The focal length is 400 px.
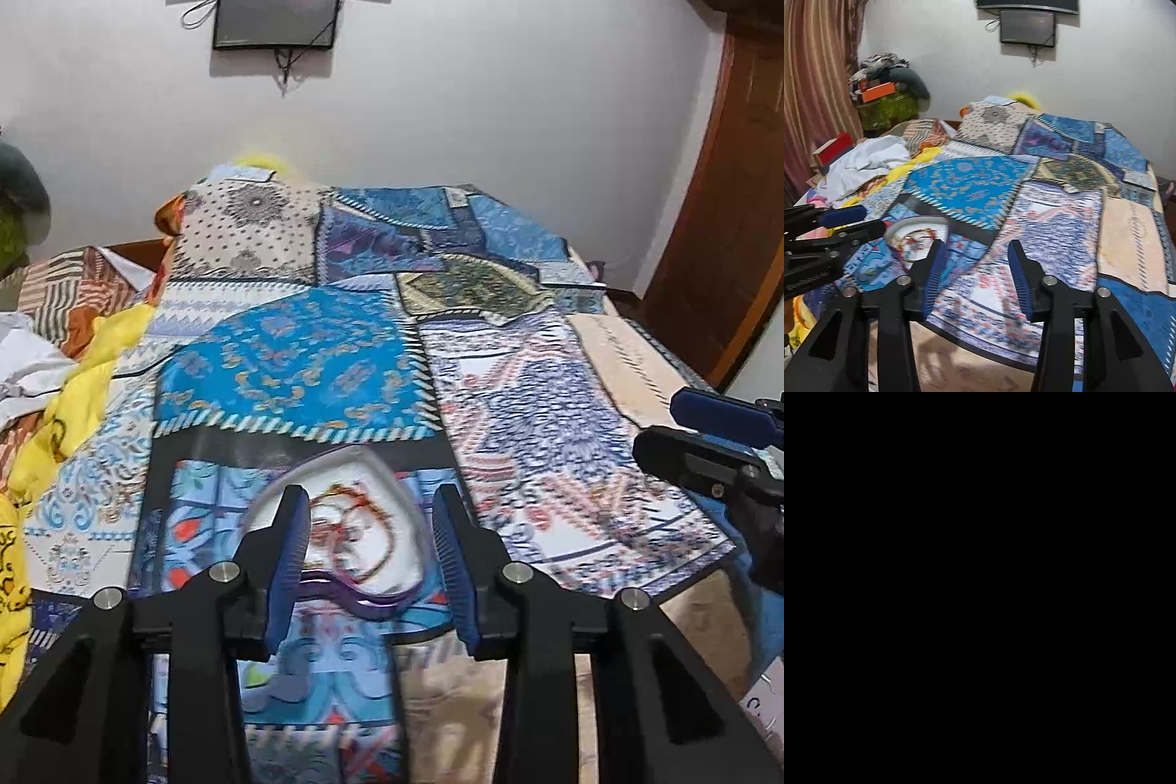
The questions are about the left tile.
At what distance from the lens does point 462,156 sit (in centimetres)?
136.3

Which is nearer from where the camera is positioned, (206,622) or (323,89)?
(206,622)

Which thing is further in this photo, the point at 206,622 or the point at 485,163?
the point at 485,163

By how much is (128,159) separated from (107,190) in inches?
5.86

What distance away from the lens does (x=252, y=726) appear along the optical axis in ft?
0.43

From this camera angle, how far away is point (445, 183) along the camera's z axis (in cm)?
143.7

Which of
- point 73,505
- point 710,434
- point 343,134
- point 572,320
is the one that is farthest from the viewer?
point 343,134

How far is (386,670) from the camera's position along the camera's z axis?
0.16 metres

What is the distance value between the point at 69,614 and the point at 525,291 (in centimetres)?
64.3

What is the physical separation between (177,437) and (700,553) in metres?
0.35

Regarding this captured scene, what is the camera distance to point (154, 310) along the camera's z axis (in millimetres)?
473

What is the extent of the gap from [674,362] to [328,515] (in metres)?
0.45

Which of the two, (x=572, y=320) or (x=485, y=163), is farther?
(x=485, y=163)

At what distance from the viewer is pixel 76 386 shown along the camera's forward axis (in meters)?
0.32

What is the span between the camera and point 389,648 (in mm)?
174

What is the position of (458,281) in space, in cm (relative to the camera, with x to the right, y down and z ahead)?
(8.9, -14.7, 51.9)

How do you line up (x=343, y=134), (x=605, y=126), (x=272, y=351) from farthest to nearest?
(x=605, y=126)
(x=343, y=134)
(x=272, y=351)

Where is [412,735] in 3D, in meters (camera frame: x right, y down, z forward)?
(0.012, 0.159, 0.135)

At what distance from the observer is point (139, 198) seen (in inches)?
44.95

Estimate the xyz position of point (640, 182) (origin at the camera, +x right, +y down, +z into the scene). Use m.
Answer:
(1.294, -1.071, 1.561)

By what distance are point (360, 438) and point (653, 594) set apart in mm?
221

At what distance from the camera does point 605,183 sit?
1.54 metres

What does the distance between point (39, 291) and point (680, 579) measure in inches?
45.25
